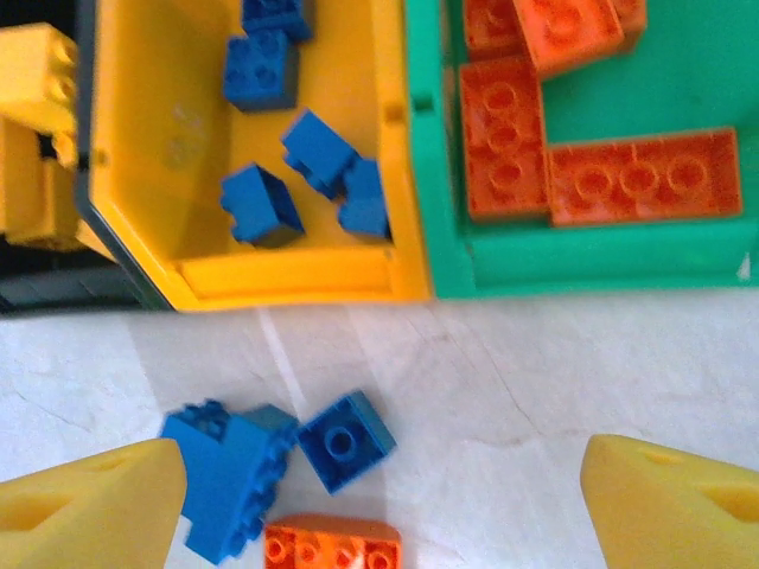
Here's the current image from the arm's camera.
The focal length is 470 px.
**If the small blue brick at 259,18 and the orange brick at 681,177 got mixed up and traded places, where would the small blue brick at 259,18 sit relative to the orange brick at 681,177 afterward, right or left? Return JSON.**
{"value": "right"}

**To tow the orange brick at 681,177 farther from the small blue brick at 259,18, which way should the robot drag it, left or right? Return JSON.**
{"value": "right"}

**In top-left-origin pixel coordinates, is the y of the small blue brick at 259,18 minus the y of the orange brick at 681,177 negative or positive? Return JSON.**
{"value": "negative"}

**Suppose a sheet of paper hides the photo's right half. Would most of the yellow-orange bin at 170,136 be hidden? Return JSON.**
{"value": "no"}

